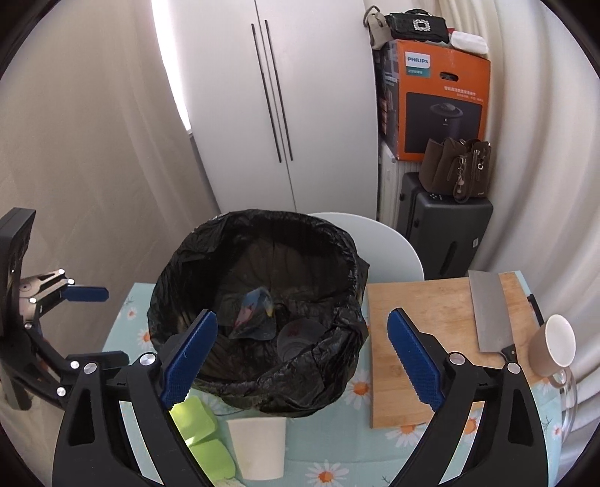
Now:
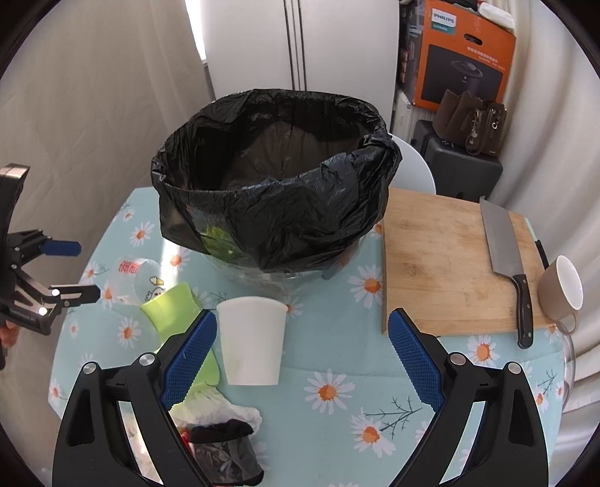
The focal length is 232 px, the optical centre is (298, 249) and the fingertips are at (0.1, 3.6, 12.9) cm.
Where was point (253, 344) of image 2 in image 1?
[260, 452]
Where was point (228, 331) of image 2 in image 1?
[238, 440]
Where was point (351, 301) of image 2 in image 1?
[342, 404]
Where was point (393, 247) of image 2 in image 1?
[380, 351]
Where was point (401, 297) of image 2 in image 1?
[387, 398]
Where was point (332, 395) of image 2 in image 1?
[329, 478]
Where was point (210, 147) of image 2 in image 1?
[197, 275]
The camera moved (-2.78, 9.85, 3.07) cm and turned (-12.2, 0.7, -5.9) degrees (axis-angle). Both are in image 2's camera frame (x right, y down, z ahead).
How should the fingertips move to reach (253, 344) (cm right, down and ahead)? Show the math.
Same point in image 1: (260, 452)
Lens distortion: too large to triangulate
Depth by eye ≈ 20.7 cm
Right of the camera ≈ -4.4 cm
Down from the camera ≈ 9.2 cm
Offset = (right, down, depth) - fingertips = (-4.4, 9.2, 20.7) - (0.1, 3.6, 12.9) = (-4.5, 5.6, 7.8) cm
Between the fingers? no
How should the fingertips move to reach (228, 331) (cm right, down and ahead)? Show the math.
Same point in image 1: (238, 440)
Lens distortion: too large to triangulate
Depth by eye ≈ 22.0 cm
Right of the camera ≈ -7.3 cm
Down from the camera ≈ 8.5 cm
Offset = (right, down, depth) - fingertips = (-7.3, 8.5, 22.0) - (0.1, 3.6, 12.9) = (-7.4, 4.9, 9.1) cm
Between the fingers? no
